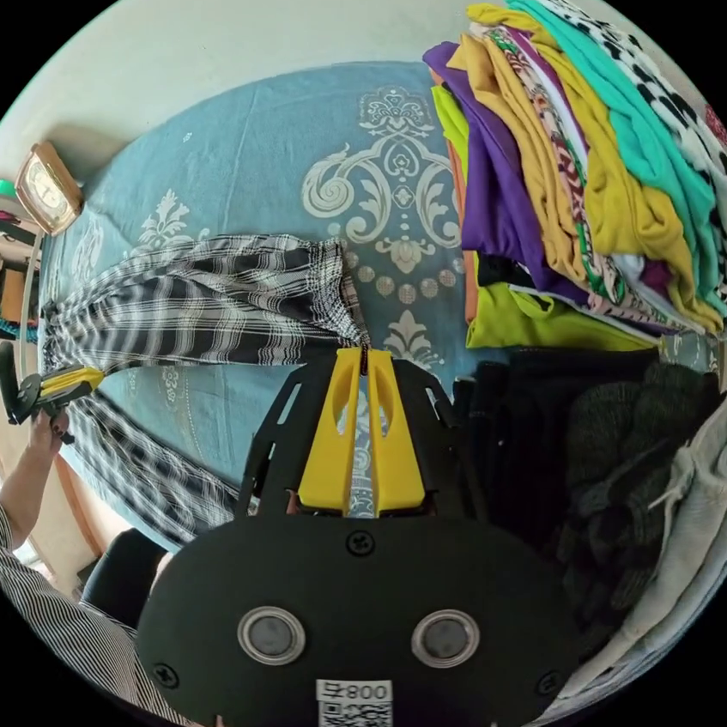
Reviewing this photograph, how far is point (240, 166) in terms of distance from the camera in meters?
0.244

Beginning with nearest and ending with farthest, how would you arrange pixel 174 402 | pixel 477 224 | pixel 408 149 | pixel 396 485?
pixel 396 485 → pixel 477 224 → pixel 408 149 → pixel 174 402

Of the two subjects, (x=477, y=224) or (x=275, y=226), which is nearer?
(x=477, y=224)

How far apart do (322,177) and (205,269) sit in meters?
0.183

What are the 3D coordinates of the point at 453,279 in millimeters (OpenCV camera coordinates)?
(93, -86, 228)

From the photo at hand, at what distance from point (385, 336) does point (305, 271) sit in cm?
10.7

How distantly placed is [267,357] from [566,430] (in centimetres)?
25.0

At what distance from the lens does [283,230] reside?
0.246 m

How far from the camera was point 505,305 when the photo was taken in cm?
17.2

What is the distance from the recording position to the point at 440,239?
0.750ft

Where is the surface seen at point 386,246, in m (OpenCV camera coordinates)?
(0.024, -0.122, 0.234)

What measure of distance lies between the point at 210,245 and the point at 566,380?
1.252 ft

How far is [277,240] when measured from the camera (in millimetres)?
242

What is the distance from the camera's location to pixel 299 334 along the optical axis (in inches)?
8.98

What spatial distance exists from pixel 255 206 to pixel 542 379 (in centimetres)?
34.4

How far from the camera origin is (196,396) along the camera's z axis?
10.70 inches

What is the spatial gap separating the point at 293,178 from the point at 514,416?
0.335m

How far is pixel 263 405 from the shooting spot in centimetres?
26.1

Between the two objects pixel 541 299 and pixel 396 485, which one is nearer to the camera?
pixel 396 485

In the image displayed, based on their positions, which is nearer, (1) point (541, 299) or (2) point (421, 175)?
(1) point (541, 299)

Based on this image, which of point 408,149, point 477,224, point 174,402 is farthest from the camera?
point 174,402

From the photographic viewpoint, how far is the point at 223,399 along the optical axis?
0.875 feet

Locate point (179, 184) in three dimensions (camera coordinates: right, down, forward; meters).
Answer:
(-0.301, -0.290, 0.255)
